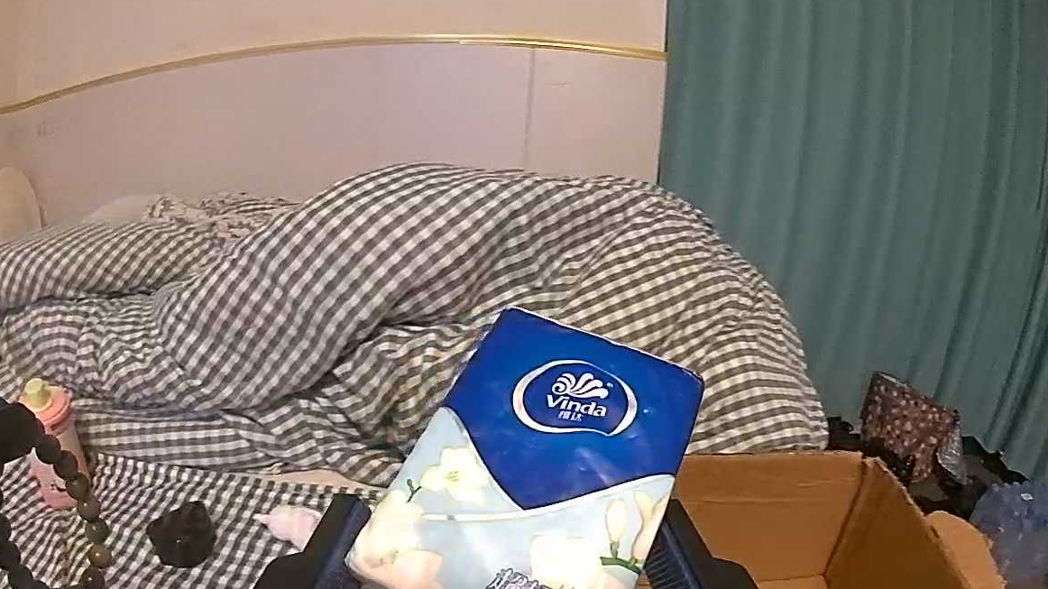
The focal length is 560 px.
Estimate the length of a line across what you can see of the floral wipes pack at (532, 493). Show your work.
Actual span ~ 5.0 cm
Opposite edges: (416, 444), (650, 543)
Span in pixels = sqrt((650 - 416)**2 + (543 - 444)**2) = 254 px
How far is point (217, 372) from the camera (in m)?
0.583
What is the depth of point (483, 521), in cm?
10.1
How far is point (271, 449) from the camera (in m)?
0.628
